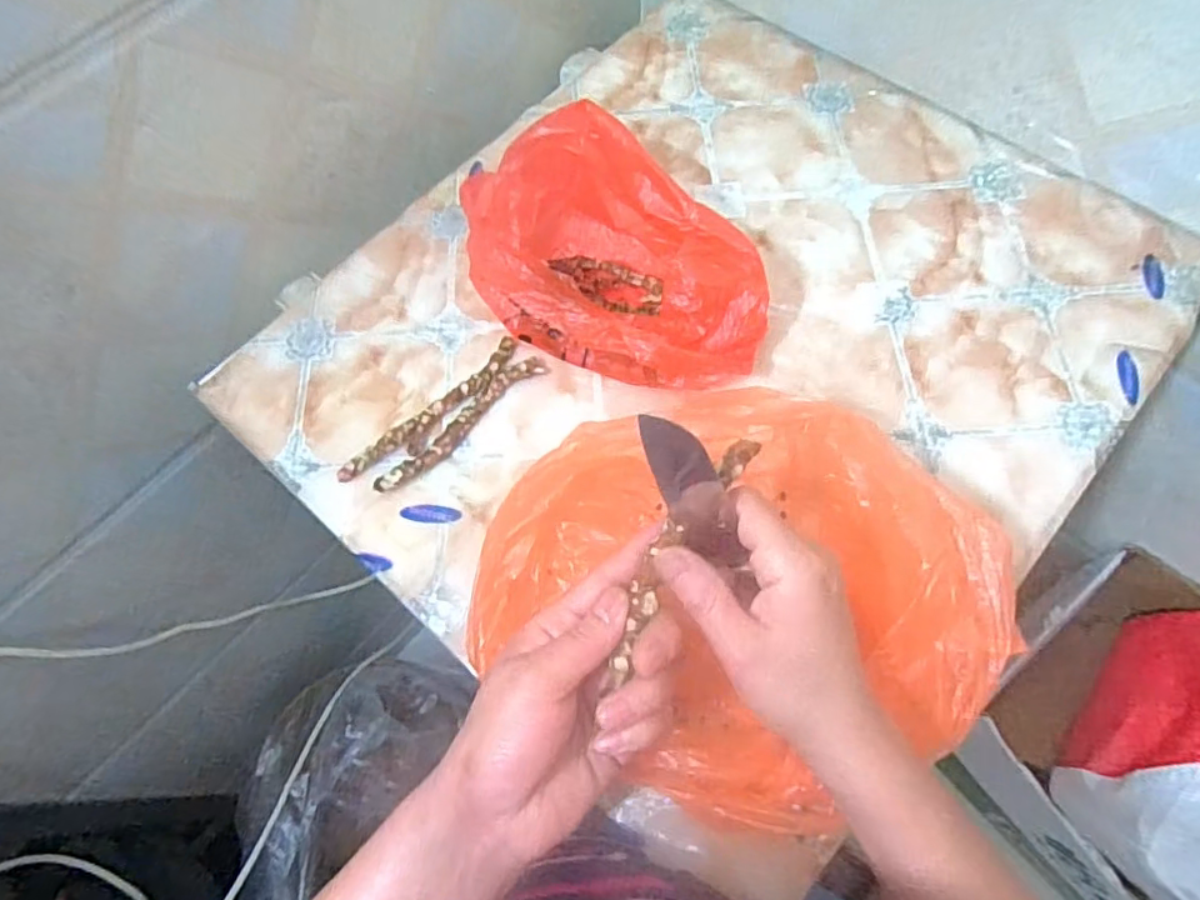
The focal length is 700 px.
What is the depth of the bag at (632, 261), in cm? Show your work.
Edges: (505, 150), (751, 373)
Actual span ≈ 21.9 cm
Apparent span = √((751 − 505)² + (373 − 150)²) = 332 px
Depth = focal length × actual span / apparent span = 700 × 21.9 / 332 = 46.2 cm
